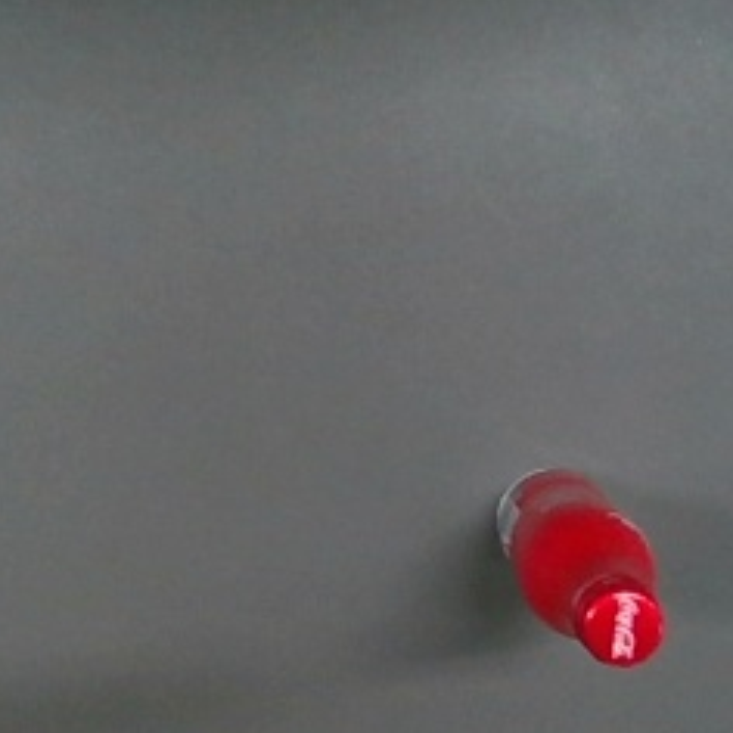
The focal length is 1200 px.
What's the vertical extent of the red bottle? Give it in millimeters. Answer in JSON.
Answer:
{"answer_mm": 199}
